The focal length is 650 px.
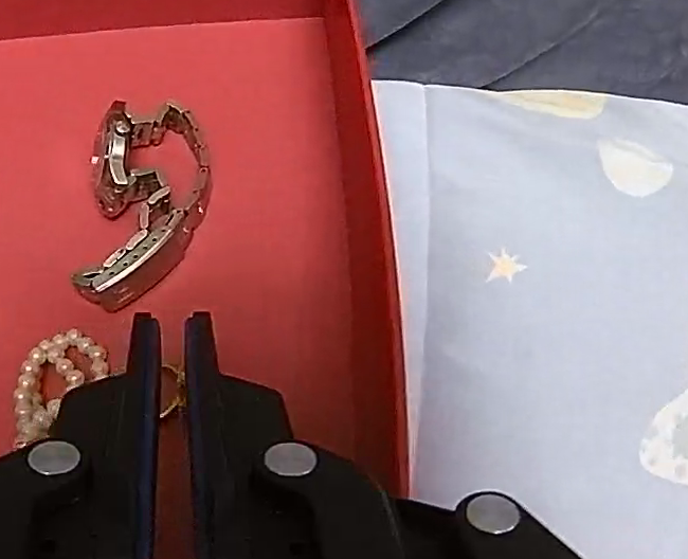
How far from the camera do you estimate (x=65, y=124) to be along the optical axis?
182 millimetres

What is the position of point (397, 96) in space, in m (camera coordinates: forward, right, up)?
(0.192, 0.017, 0.054)

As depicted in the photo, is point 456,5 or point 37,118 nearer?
point 37,118

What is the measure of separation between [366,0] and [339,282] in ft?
1.614

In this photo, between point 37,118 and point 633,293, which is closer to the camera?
point 633,293

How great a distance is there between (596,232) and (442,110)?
58 mm

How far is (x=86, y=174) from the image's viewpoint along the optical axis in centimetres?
17.5

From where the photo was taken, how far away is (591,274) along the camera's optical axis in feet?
0.538

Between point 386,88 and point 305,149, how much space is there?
35mm

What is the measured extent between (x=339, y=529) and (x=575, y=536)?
3.40 inches

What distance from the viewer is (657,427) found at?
0.146 meters

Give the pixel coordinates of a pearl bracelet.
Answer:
(53, 375)

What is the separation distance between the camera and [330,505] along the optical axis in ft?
0.256

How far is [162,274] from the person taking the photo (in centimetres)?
16.1

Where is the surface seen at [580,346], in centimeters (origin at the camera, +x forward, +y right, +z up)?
(15.5, 6.0, -1.8)

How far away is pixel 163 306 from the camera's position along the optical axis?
0.159m

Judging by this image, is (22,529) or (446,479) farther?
(446,479)

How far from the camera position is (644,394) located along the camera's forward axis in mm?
150
